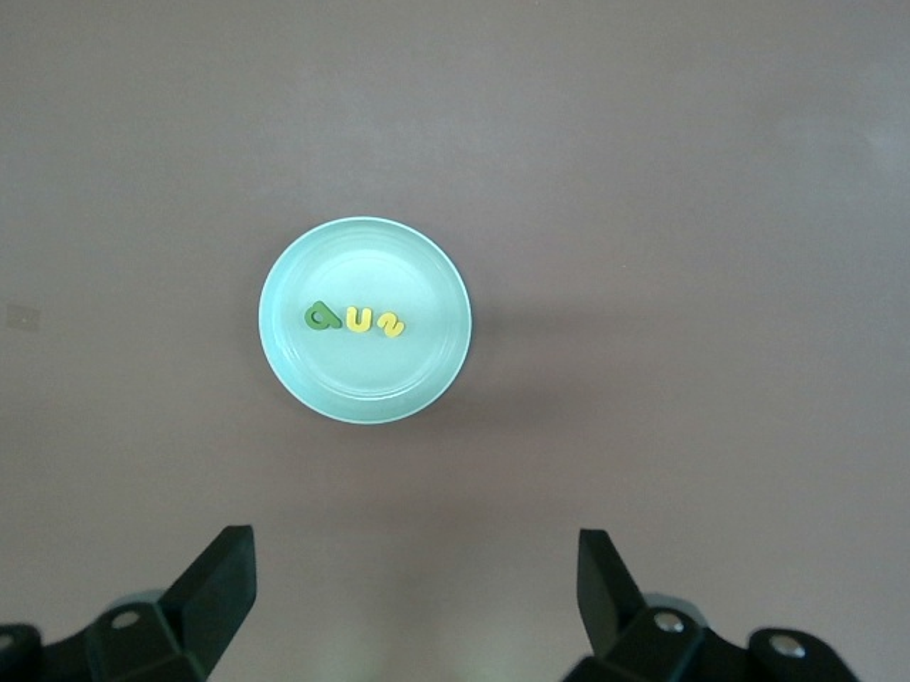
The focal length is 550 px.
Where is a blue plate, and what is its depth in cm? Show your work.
Position in the image: (364, 306)
Opposite edges: (259, 320), (471, 320)
Apparent size = 471 - 259 = 212 px
Real size ~ 19.8 cm
Depth = focal length * real size / apparent size = 550 * 19.8 / 212 = 51.4 cm
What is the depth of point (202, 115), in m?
0.49
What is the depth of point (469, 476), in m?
0.58
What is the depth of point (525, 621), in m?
0.63
